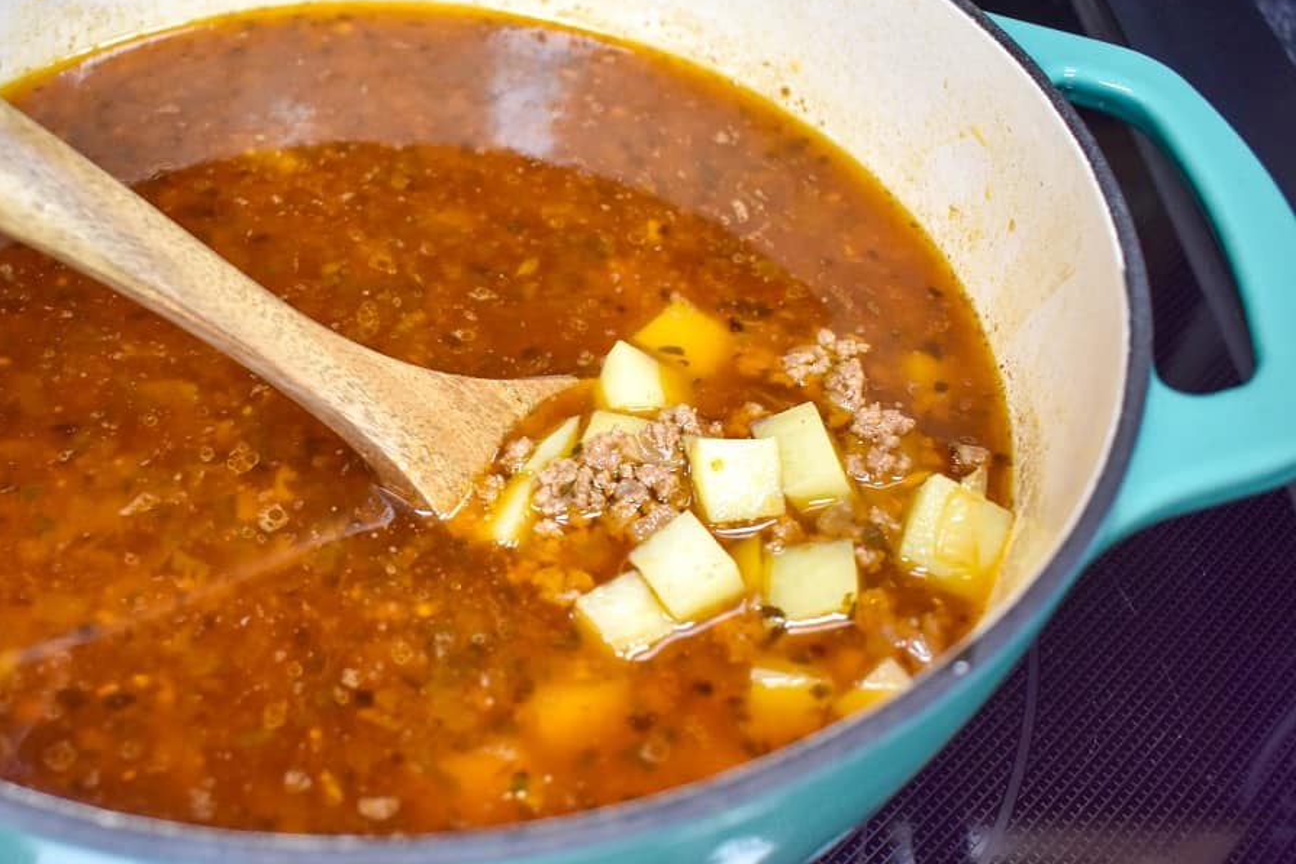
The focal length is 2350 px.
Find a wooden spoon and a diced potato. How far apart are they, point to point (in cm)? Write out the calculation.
Wooden spoon: at (63, 208), depth ≈ 40.4 cm
Diced potato: at (954, 537), depth ≈ 44.3 cm
Gap across the image ≈ 17.2 cm
Depth gap = 44.3 - 40.4 = 3.9 cm
Total distance = sqrt(gap across the image^2 + depth gap^2) = sqrt(17.2^2 + 3.9^2) = 17.6 cm
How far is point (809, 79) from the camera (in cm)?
53.1
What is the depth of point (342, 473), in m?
0.461
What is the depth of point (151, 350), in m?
0.482
